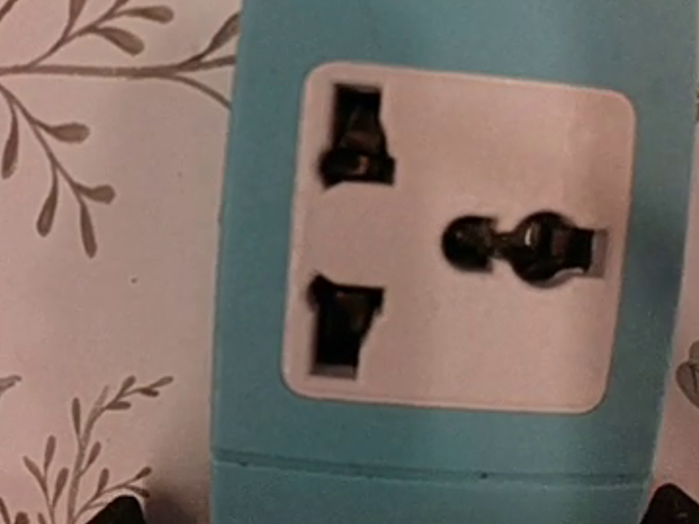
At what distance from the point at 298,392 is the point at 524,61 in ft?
0.133

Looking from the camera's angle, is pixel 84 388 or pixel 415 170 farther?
pixel 84 388

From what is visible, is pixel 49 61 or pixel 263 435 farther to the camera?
pixel 49 61

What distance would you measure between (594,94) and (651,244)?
17 mm

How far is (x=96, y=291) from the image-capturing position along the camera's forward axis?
0.099 metres

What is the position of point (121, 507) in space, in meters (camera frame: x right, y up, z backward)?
(-0.035, -0.038, -0.094)

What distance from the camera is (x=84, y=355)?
10.0cm

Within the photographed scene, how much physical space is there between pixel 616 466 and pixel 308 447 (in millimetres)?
33

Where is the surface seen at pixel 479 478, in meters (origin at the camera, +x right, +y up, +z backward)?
(0.014, -0.023, -0.067)

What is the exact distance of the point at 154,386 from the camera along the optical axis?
10.0cm

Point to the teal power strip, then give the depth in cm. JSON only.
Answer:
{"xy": [450, 236], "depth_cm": 6.5}

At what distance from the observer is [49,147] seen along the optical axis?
9.6 centimetres

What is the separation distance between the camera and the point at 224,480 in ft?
0.226

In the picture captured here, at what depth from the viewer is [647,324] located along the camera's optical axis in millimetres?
65

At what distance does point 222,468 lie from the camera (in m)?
0.069

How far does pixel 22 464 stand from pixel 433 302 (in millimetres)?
82

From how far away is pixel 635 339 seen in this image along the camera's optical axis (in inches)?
2.55
